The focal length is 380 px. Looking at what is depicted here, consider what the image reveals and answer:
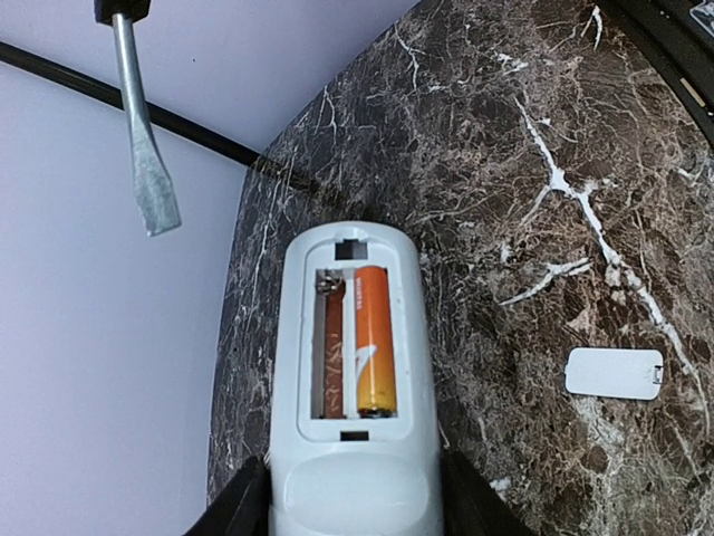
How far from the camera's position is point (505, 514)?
61 mm

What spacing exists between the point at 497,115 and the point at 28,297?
0.702 m

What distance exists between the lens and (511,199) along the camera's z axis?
0.895 ft

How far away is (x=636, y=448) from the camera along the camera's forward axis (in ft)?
0.497

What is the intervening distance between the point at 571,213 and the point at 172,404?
0.632 m

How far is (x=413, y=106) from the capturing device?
409 millimetres

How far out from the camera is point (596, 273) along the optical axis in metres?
0.204

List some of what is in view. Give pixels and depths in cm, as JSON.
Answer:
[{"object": "white remote control", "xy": [353, 380], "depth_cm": 9.6}]

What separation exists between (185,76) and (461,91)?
1.986ft

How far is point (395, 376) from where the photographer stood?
0.312 ft

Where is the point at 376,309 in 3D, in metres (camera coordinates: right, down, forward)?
(0.008, 0.011, 0.106)

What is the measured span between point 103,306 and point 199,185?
340mm

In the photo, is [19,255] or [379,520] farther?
[19,255]

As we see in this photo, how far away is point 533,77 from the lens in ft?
0.923

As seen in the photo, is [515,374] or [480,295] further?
[480,295]

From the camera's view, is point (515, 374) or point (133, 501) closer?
point (515, 374)

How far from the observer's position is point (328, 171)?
0.518 metres

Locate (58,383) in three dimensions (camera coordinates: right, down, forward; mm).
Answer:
(-456, 179, 465)
